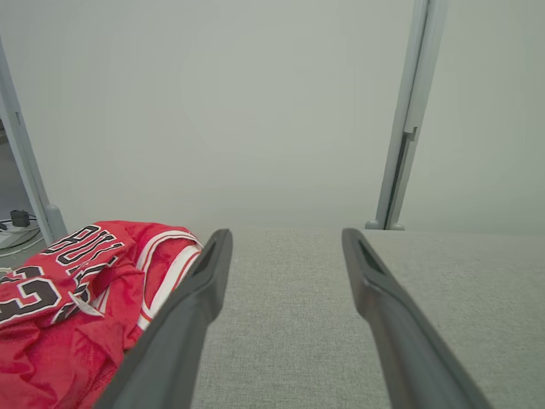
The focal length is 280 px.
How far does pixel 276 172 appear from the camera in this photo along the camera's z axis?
0.765 meters

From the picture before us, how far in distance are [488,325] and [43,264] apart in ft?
1.560

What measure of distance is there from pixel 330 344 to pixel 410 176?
23.64 inches

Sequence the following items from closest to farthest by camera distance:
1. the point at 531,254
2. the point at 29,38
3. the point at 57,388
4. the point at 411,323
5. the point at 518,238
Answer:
the point at 411,323
the point at 57,388
the point at 531,254
the point at 518,238
the point at 29,38

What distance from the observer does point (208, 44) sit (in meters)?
0.662

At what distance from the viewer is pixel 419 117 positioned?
2.166 ft

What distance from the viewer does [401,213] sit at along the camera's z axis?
76.1 cm

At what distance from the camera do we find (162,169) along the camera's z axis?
0.798 meters

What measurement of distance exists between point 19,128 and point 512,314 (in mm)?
1128

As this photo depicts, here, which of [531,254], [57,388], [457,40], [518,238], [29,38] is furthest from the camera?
[29,38]

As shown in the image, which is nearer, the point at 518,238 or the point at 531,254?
the point at 531,254

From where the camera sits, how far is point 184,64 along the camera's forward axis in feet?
2.246

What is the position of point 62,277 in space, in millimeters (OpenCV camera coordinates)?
(-215, 75, 291)

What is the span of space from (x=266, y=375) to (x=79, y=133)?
82.5 cm

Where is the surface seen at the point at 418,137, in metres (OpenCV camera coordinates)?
(0.365, -0.167, 0.676)

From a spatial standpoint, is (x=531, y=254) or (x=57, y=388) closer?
(x=57, y=388)

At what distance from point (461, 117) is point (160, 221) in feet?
2.842

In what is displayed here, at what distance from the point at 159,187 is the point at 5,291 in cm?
58.0

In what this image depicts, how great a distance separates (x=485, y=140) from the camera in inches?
25.74

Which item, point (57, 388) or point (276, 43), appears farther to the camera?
point (276, 43)

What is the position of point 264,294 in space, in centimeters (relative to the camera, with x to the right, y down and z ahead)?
(-0.9, 10.2, 31.2)

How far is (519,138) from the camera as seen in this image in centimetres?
64.0

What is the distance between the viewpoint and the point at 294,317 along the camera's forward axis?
0.910 ft
